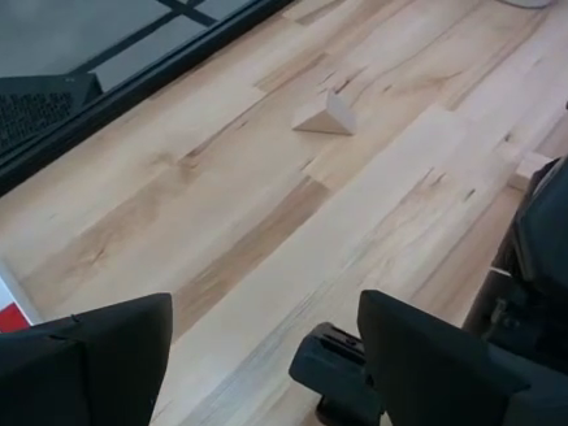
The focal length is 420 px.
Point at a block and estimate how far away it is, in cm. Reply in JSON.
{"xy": [326, 116], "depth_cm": 37.9}
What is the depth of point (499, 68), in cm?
42.2
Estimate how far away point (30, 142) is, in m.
0.41
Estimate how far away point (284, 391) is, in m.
0.27
